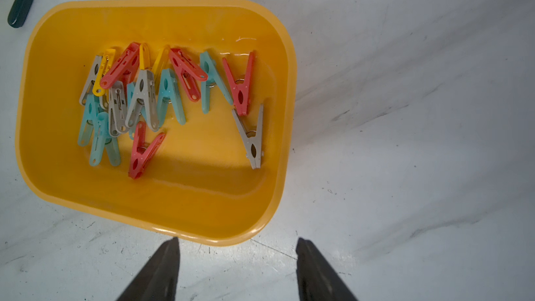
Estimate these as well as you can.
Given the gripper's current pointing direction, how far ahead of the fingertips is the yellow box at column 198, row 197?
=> 10.2 centimeters more.
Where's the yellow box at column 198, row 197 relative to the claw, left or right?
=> left
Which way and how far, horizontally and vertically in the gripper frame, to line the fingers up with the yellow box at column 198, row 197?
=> Go 4.1 centimeters left and 6.6 centimeters down.
